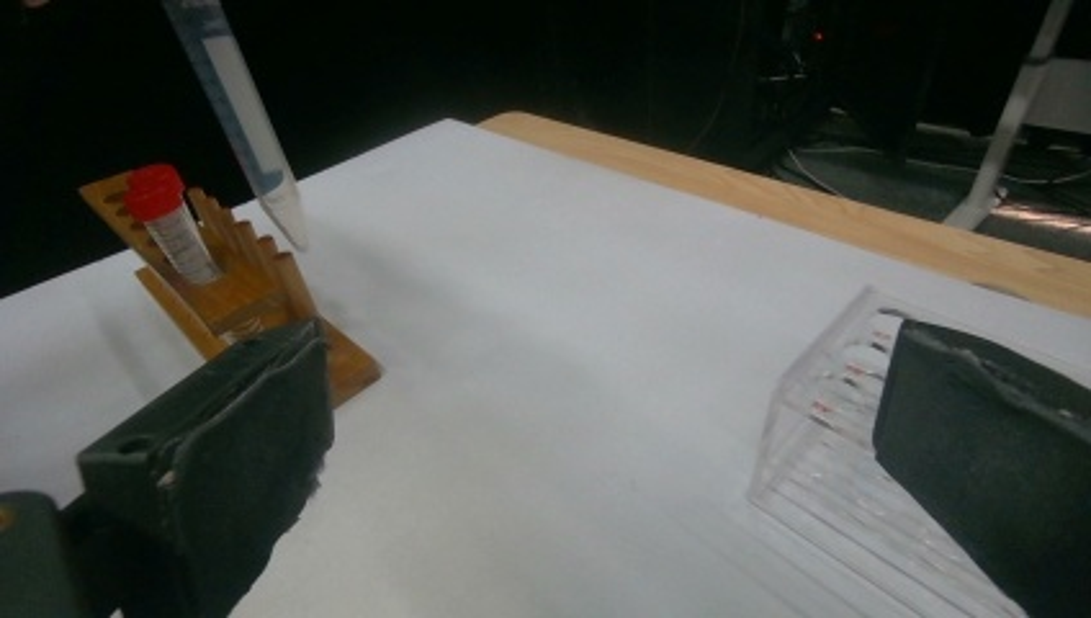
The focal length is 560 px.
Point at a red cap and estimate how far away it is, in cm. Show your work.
Location: (153, 196)
Endpoints: (126, 204), (179, 178)
Span in pixels = sqrt((179 - 126)^2 + (204 - 178)^2) = 59 px
Physical span ≈ 2.6 cm
Distance = focal length * physical span / span in pixels = 560 * 2.6 / 59 = 24.7 cm
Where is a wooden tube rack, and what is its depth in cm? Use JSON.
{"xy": [256, 299], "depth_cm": 25.5}
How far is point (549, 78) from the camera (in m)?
1.60
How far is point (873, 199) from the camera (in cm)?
160.1
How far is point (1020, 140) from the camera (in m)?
1.71
